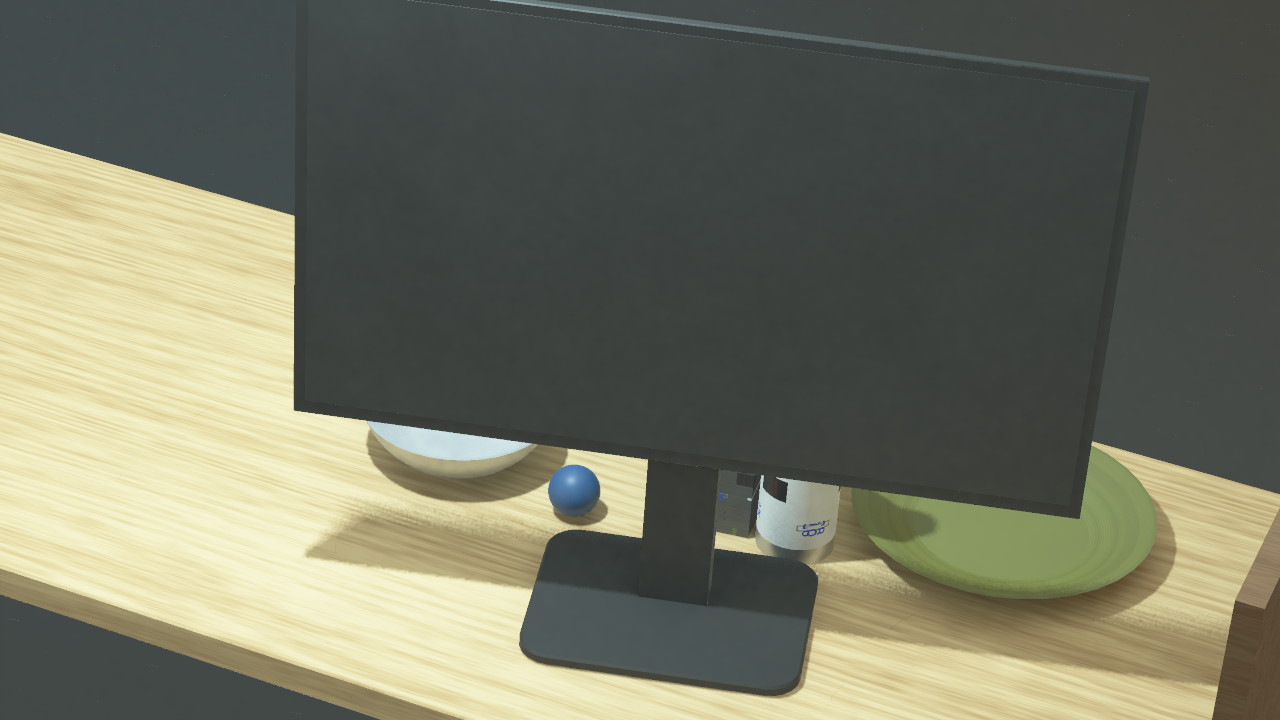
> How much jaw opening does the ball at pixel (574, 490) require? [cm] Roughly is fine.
4
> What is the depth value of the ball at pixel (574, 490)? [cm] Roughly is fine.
280
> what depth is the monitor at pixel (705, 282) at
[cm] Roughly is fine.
255
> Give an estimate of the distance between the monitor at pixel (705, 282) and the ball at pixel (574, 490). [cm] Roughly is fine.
32
